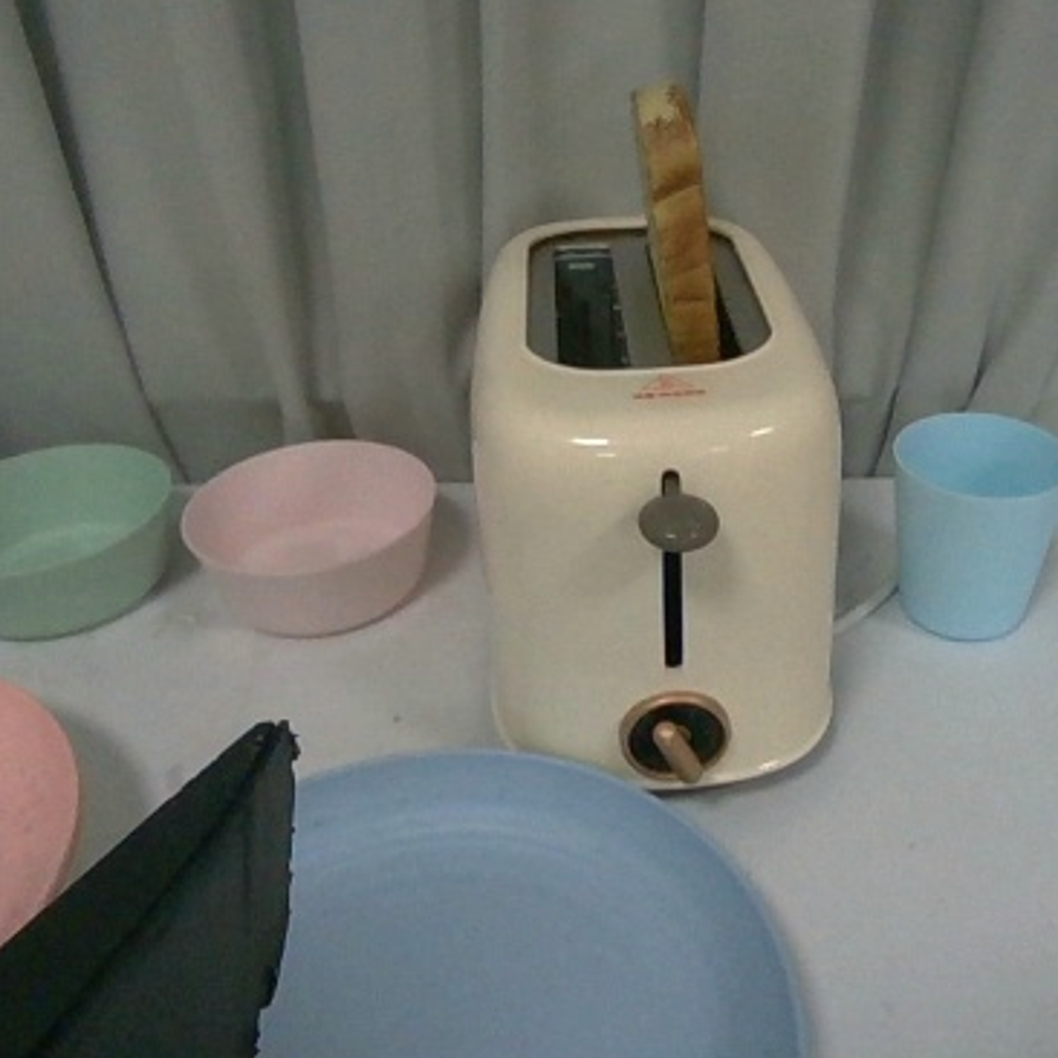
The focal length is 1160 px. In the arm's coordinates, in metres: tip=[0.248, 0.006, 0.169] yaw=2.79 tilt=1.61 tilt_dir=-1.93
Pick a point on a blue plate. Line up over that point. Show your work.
Blue plate: at (495, 966)
Going straight down, the gripper lands: below the image
Error right in the image ≈ -0.057 m
Error up in the image ≈ 0.177 m
Image right, in the arm's axes = (cos(yaw), sin(yaw)) = (cos(2.79), sin(2.79)) = (-0.939, 0.344)
Image up, in the arm's axes = (-sin(yaw), cos(yaw)) = (-0.344, -0.939)
Move = error right × image right + error up × image up = -0.057 × (-0.939, 0.344) + 0.177 × (-0.344, -0.939) = (-0.007, -0.186) m
Target = tip + move = (0.248, 0.006) + (-0.007, -0.186) = (0.241, -0.180) m
Distance to move = √((-0.007)² + (-0.186)²) = 0.186 m
Lined up before the move (within 0.02 m)? 0.186 ≥ 0.02, so no
